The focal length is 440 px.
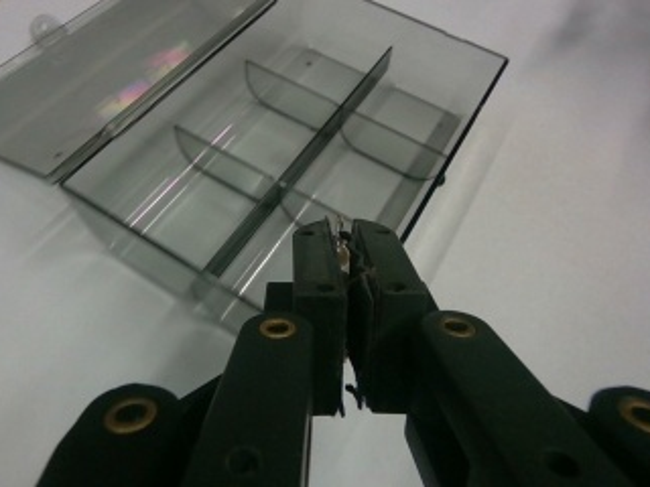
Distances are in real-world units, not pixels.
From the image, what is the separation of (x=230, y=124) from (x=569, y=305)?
0.640 feet

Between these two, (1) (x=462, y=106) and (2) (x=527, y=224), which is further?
(1) (x=462, y=106)

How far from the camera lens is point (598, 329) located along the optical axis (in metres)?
0.21

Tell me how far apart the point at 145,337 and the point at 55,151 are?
116 millimetres

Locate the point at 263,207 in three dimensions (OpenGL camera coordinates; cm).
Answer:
(-2.9, 1.7, -20.7)

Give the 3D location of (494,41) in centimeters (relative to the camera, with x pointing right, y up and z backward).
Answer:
(11.7, 14.0, -31.1)

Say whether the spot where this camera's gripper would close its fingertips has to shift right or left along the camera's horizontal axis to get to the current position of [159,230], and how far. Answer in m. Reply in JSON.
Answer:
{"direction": "left", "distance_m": 0.081}

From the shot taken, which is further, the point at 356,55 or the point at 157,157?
the point at 356,55

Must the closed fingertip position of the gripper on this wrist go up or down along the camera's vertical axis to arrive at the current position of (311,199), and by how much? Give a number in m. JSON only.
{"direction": "up", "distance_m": 0.029}

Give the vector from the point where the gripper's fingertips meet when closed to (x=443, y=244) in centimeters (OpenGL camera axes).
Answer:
(5.6, 0.7, -10.8)

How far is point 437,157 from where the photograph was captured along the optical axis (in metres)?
0.22

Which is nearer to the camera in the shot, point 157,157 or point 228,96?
point 157,157

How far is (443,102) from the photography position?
0.27m

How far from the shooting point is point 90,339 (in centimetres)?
17.7

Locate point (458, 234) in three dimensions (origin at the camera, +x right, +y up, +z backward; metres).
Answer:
(0.067, 0.005, -0.226)

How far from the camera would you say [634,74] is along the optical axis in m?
0.31

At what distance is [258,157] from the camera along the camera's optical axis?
0.23 m

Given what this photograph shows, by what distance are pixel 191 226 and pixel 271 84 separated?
91mm

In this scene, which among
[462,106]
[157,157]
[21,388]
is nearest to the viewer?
[21,388]

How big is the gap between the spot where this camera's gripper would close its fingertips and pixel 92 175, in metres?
0.12

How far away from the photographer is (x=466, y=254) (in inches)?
8.70

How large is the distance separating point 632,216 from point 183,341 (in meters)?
0.24

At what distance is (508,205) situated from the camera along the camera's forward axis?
239 mm

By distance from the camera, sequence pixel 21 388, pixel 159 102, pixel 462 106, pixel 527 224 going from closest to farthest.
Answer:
pixel 21 388
pixel 159 102
pixel 527 224
pixel 462 106

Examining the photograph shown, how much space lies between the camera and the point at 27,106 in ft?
0.76

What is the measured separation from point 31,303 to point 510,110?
280 mm

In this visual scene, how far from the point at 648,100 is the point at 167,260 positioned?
0.32 m
